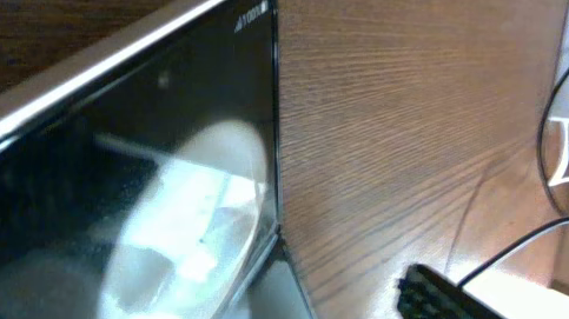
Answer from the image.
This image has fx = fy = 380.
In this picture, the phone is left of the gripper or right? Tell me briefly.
With the gripper as reference, the phone sits to the left.
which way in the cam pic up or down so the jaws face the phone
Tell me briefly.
For pointing at the phone, the required shift in the wrist image is up.
